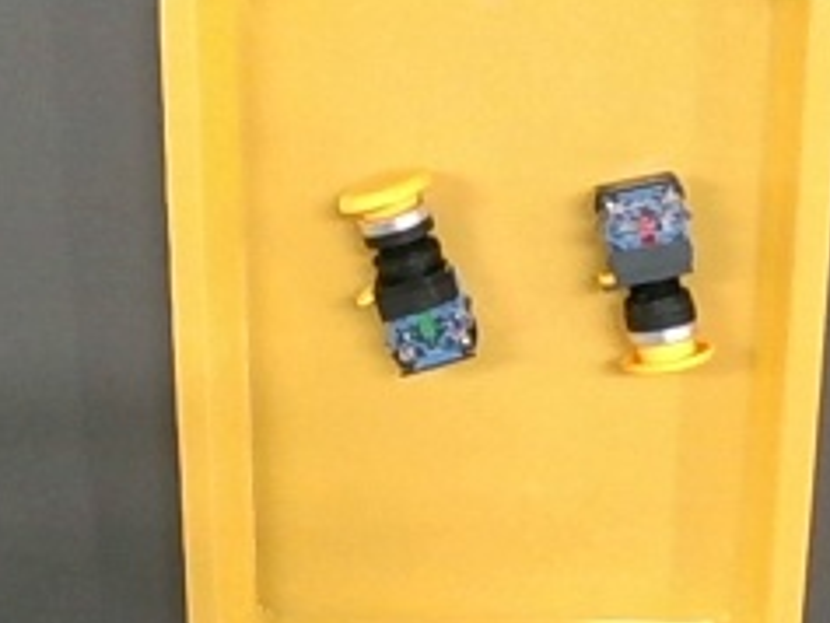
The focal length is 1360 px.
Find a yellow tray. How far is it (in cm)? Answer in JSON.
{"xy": [530, 523], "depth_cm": 60.0}
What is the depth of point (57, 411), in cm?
59.4
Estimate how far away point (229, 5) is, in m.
0.54
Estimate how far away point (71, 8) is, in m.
0.55
